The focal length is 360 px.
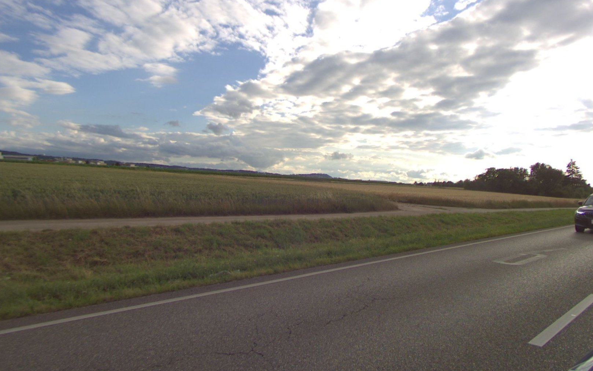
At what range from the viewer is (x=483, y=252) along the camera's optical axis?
30.2ft

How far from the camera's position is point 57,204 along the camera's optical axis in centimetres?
1157

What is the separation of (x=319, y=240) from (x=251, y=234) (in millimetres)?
2481

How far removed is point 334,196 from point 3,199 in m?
14.6

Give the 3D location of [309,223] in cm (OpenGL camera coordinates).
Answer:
(45, -133, -1336)

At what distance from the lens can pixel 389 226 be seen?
15308 millimetres

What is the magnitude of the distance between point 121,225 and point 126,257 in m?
2.79

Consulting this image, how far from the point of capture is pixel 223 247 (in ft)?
32.2

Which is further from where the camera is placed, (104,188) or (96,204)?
(104,188)

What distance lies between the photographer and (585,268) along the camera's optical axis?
739 centimetres

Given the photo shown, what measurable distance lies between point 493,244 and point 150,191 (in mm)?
12973

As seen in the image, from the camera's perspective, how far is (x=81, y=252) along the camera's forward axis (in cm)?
785

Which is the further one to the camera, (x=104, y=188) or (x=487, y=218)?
(x=487, y=218)

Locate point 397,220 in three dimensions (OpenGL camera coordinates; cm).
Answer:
(455, -153, -1652)

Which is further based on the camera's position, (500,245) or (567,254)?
(500,245)

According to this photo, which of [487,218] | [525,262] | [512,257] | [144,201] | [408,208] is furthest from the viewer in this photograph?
[408,208]

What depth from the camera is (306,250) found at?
9.63 meters

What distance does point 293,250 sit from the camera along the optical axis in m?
9.79

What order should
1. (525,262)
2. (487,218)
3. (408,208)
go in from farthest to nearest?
(408,208) > (487,218) > (525,262)

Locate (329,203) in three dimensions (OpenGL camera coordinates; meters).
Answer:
(1.83, -0.93, -20.02)

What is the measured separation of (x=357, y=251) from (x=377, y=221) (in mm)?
6675

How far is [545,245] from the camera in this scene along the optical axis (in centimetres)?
1076

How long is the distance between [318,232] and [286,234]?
146 cm
